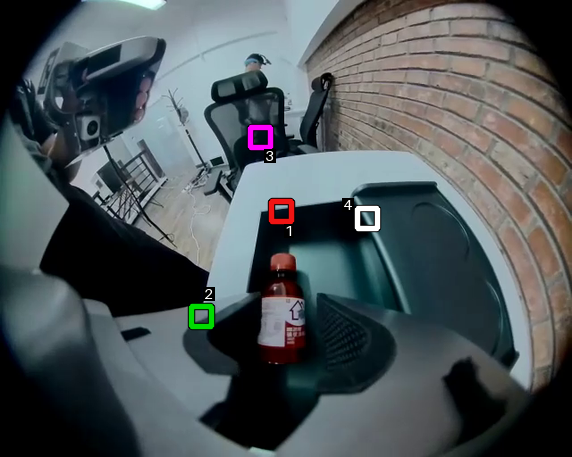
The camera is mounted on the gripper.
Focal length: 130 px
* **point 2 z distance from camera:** 52 millimeters
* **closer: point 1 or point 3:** point 1
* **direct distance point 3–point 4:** 923 millimeters
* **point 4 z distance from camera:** 129 millimeters
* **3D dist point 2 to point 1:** 139 millimeters
